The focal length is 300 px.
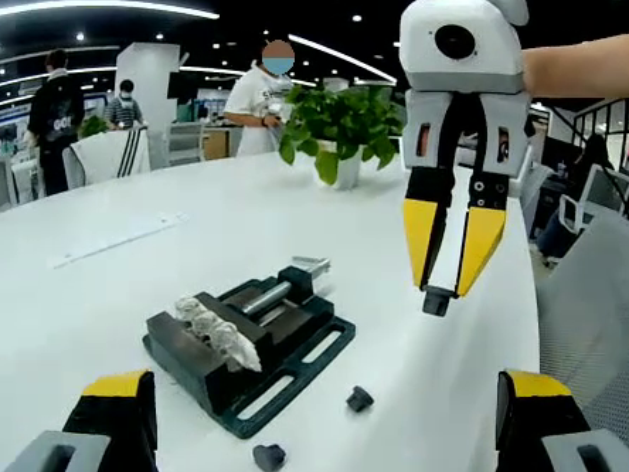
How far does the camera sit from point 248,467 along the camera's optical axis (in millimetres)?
138

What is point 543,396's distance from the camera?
0.066 meters

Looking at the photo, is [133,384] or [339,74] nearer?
[133,384]

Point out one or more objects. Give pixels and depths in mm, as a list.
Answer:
- vise (261, 350): 197 mm
- vials (213, 326): 192 mm

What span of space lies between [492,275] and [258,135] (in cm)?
149.7

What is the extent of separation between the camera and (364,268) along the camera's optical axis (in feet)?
1.285

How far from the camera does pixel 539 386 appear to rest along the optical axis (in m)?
0.073

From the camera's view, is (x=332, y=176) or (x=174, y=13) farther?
(x=174, y=13)

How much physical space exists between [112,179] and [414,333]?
3.549 ft

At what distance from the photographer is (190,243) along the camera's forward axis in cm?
43.5

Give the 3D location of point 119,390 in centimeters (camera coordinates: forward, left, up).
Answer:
(7.3, 6.4, -4.9)

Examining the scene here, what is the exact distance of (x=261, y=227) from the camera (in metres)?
0.515

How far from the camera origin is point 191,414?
169 millimetres

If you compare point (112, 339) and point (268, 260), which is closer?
point (112, 339)

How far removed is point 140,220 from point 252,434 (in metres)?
0.492

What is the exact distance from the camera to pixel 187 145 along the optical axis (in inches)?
119.88

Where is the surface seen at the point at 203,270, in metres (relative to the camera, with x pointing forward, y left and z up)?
(0.363, 0.142, -0.042)

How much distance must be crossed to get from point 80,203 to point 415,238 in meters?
0.828
